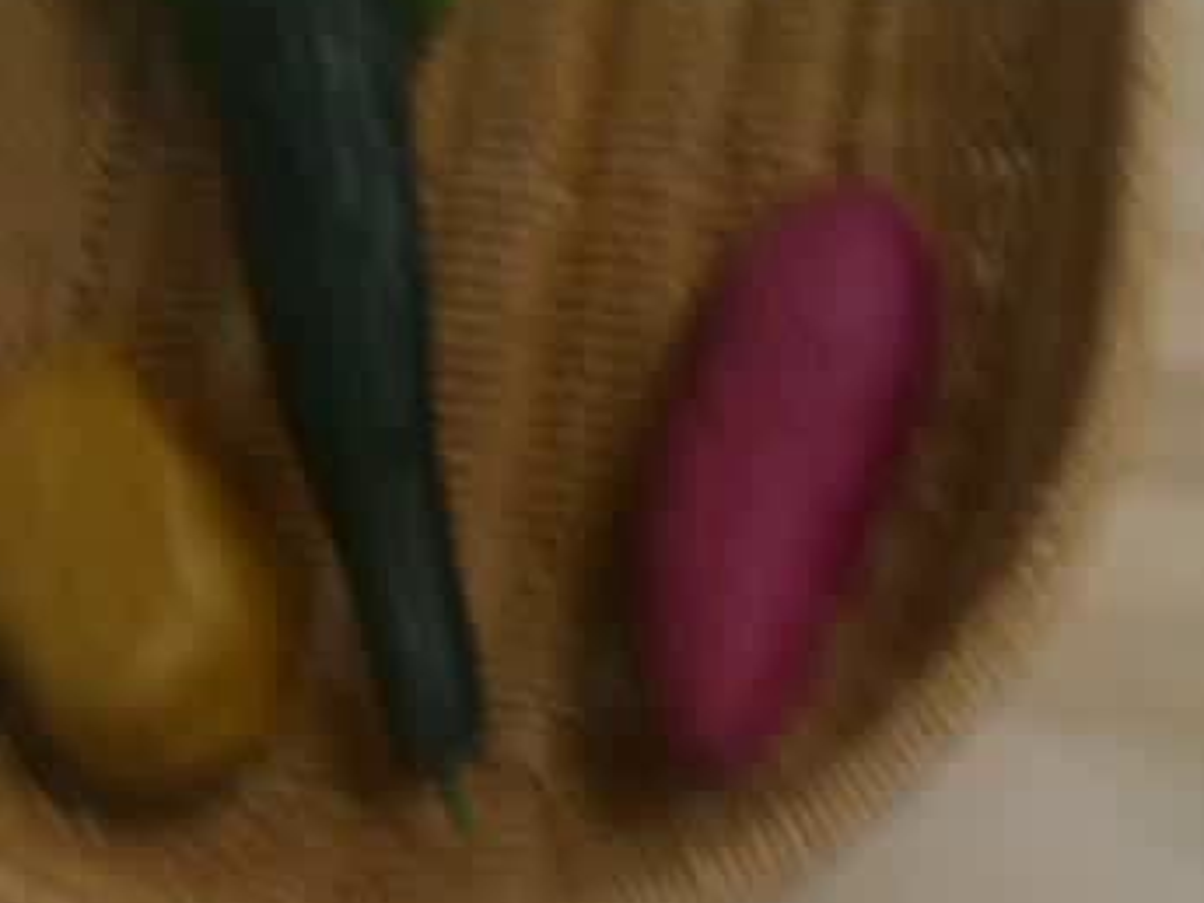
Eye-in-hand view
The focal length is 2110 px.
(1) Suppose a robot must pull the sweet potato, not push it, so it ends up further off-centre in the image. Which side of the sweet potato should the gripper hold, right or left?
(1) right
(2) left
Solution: 1
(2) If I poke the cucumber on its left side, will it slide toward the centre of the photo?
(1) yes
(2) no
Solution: 1
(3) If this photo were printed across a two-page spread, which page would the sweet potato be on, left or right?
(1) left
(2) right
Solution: 2
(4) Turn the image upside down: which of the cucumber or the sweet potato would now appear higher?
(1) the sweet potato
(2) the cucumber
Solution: 1
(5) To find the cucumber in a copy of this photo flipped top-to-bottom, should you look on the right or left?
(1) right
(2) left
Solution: 2
